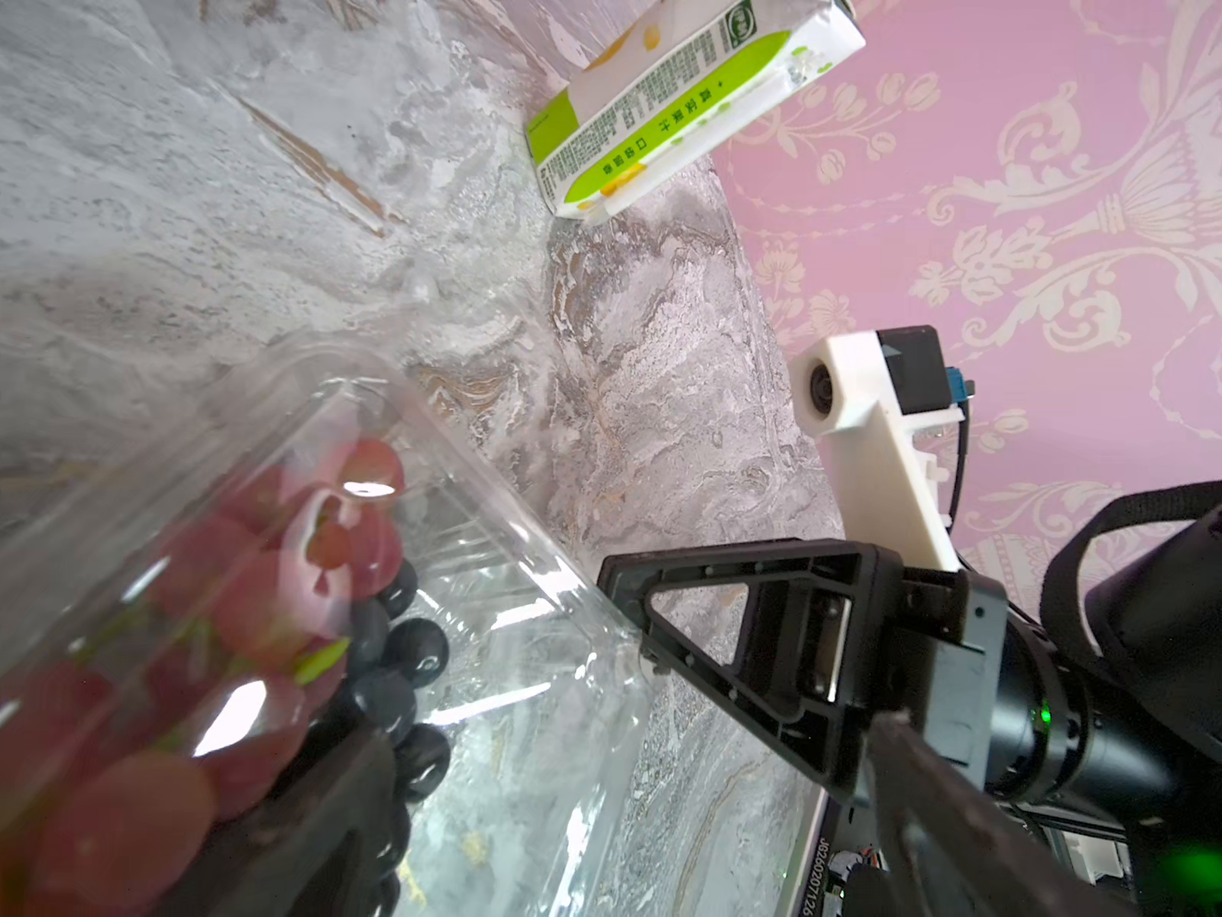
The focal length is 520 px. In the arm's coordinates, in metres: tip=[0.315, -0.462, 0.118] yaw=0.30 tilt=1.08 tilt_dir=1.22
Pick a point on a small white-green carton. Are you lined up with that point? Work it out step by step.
Small white-green carton: pixel (709, 62)
Going straight down, the gripper lands at: (381, 696)
Gap right in the image ≈ 0.047 m
Gap up in the image ≈ 0.205 m
Image right, in the arm's axes = (cos(yaw), sin(yaw)) = (cos(0.30), sin(0.30)) = (0.955, 0.296)
Image up, in the arm's axes = (-sin(yaw), cos(yaw)) = (-0.296, 0.955)
Move = gap right × image right + gap up × image up = 0.047 × (0.955, 0.296) + 0.205 × (-0.296, 0.955) = (-0.016, 0.210) m
Goal = tip + move = (0.315, -0.462) + (-0.016, 0.210) = (0.299, -0.252) m
Distance to move = √((-0.016)² + 0.210²) = 0.211 m
Lined up (within 0.02 m)? 0.211 ≥ 0.02, so no
